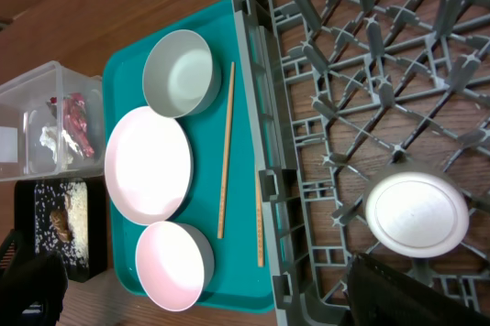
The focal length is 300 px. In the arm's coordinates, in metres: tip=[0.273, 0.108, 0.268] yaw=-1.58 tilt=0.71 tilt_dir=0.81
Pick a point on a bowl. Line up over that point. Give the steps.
Bowl: pixel (183, 69)
Going straight down, the gripper lands at: (337, 200)
Offset right in the picture ~ -0.213 m
Offset up in the picture ~ 0.181 m
Picture right, in the arm's axes = (cos(yaw), sin(yaw)) = (cos(-1.58), sin(-1.58)) = (-0.009, -1.000)
Picture up, in the arm's axes = (-sin(yaw), cos(yaw)) = (1.000, -0.009)
Move = offset right * picture right + offset up * picture up = -0.213 * (-0.009, -1.000) + 0.181 * (1.000, -0.009) = (0.183, 0.211) m
Target = tip + move = (0.273, 0.108) + (0.183, 0.211) = (0.456, 0.319) m
Length of the move = sqrt(0.183**2 + 0.211**2) = 0.279 m
Lined up already (within 0.02 m)? 0.279 >= 0.02, so no
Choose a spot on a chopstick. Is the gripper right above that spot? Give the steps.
Chopstick: pixel (231, 83)
Going straight down, the gripper lands at: (337, 200)
Offset right in the picture ~ -0.133 m
Offset up in the picture ~ 0.148 m
Picture right, in the arm's axes = (cos(yaw), sin(yaw)) = (cos(-1.58), sin(-1.58)) = (-0.009, -1.000)
Picture up, in the arm's axes = (-sin(yaw), cos(yaw)) = (1.000, -0.009)
Move = offset right * picture right + offset up * picture up = -0.133 * (-0.009, -1.000) + 0.148 * (1.000, -0.009) = (0.149, 0.132) m
Target = tip + move = (0.273, 0.108) + (0.149, 0.132) = (0.422, 0.240) m
Length of the move = sqrt(0.149**2 + 0.132**2) = 0.199 m
Lined up (within 0.02 m)? 0.199 >= 0.02, so no
